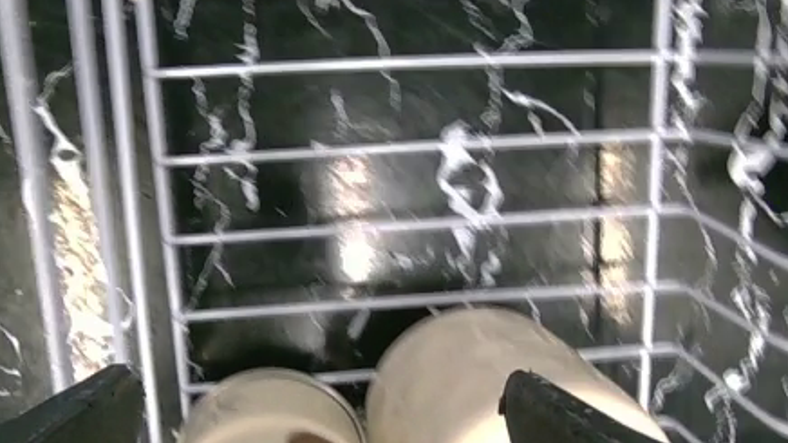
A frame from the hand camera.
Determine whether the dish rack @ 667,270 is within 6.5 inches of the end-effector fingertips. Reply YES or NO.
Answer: NO
